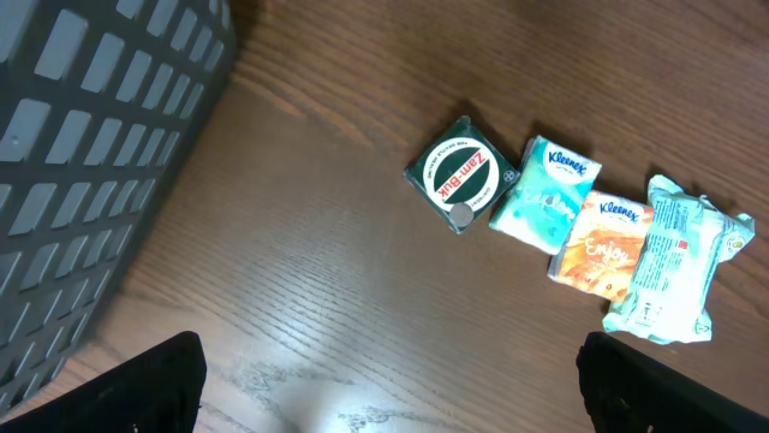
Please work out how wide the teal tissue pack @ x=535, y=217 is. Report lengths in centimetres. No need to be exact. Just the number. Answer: 5
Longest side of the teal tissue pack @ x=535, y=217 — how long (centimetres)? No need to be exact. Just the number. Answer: 7
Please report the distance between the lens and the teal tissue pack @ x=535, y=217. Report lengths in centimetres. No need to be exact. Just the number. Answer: 28
